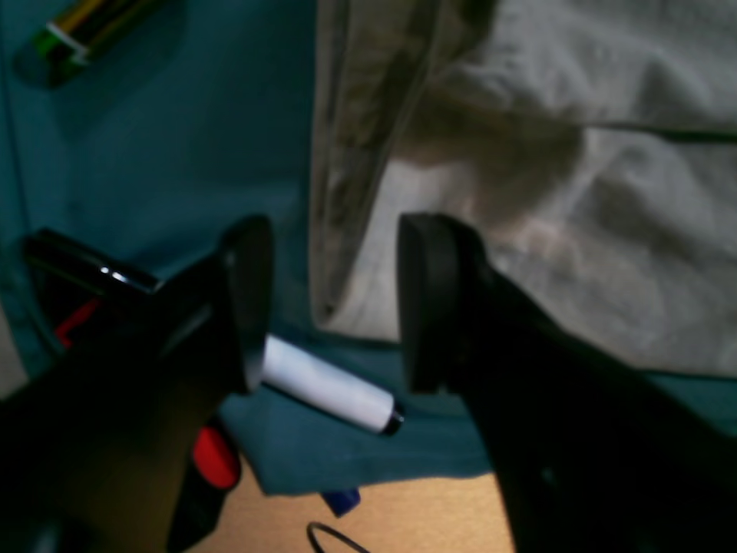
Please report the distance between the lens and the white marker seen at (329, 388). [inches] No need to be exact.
6 in.

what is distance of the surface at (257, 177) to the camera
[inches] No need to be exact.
The depth is 6 in.

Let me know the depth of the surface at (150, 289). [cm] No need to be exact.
Close to 14 cm.

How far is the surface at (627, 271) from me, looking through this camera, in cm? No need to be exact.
Estimated at 16 cm.

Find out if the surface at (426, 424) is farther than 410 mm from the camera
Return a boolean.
false

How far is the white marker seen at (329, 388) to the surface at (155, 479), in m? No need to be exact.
Approximately 0.09 m.

